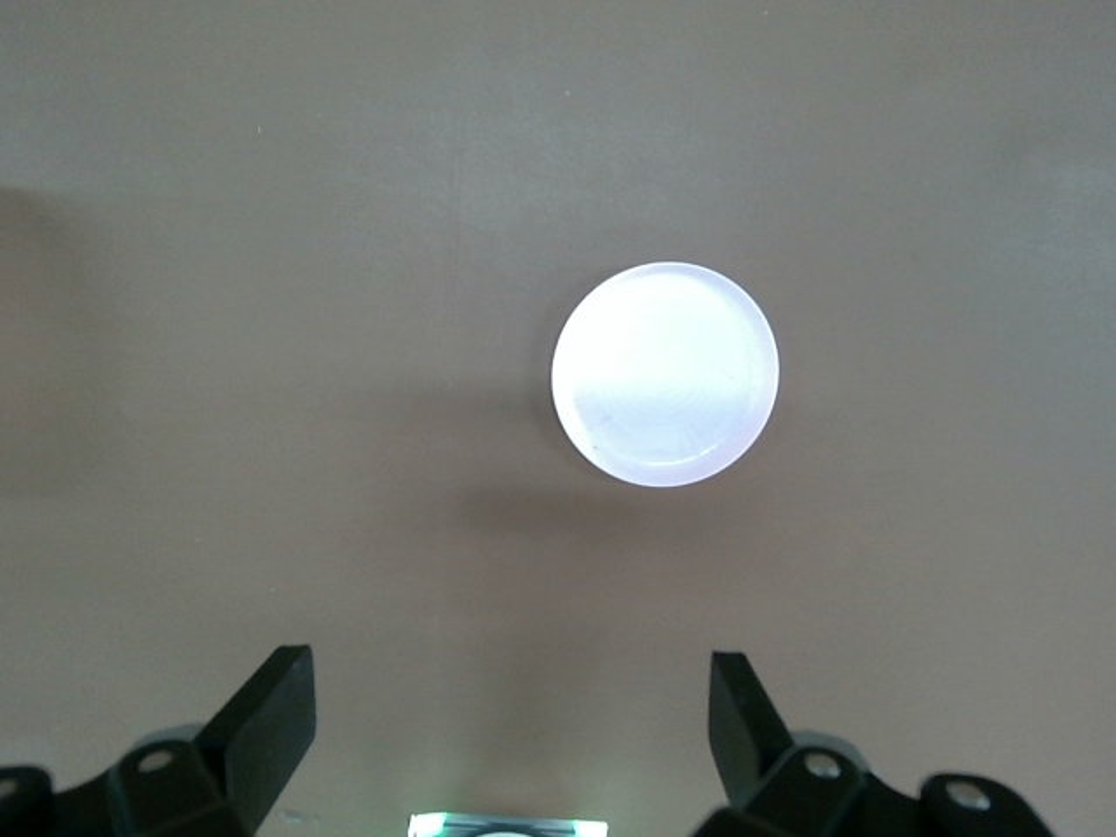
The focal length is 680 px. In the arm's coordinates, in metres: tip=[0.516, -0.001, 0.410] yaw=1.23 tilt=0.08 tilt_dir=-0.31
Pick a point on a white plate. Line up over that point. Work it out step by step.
White plate: pixel (665, 374)
Spot straight below the gripper: (542, 396)
Offset right in the picture ≈ 0.103 m
Offset up in the picture ≈ 0.018 m
Picture right, in the arm's axes = (cos(yaw), sin(yaw)) = (cos(1.23), sin(1.23)) = (0.334, 0.942)
Picture up, in the arm's axes = (-sin(yaw), cos(yaw)) = (-0.942, 0.334)
Move = offset right × picture right + offset up × picture up = 0.103 × (0.334, 0.942) + 0.018 × (-0.942, 0.334) = (0.017, 0.103) m
New position = tip + move = (0.516, -0.001) + (0.017, 0.103) = (0.533, 0.102) m
Length of the move = √(0.017² + 0.103²) = 0.104 m
Lined up already (within 0.02 m)? 0.104 ≥ 0.02, so no
